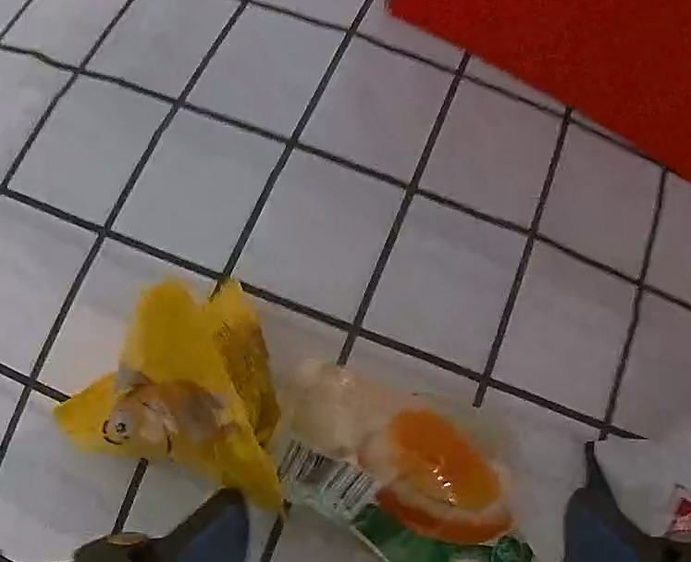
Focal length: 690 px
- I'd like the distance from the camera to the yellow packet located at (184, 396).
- 13.7 cm
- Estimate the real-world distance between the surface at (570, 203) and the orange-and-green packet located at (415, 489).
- 10.8 cm
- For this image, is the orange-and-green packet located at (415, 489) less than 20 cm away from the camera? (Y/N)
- Y
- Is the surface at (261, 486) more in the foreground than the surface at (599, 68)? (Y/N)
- Y
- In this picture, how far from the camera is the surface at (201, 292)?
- 18.4 cm
